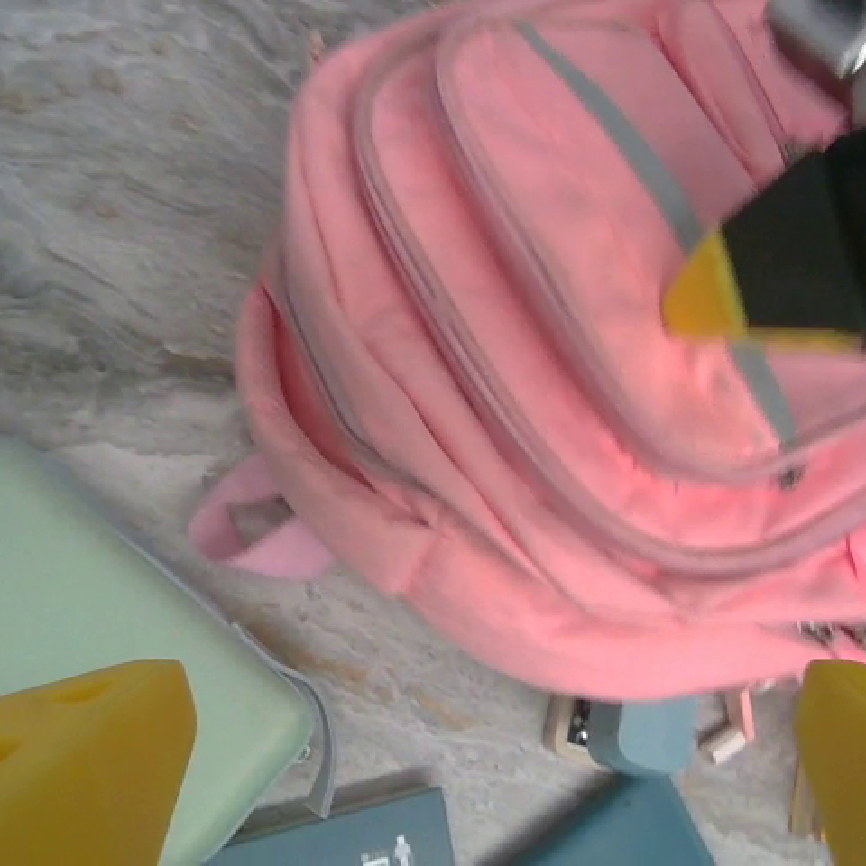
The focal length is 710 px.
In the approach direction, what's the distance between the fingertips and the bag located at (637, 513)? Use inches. approx. 5.6 in
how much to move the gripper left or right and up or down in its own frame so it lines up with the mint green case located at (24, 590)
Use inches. left by 6.4 in, down by 3.2 in
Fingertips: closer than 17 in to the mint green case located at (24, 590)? yes
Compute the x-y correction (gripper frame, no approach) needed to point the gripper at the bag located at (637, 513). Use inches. right by 2.0 in, down by 2.3 in
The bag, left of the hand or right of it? right
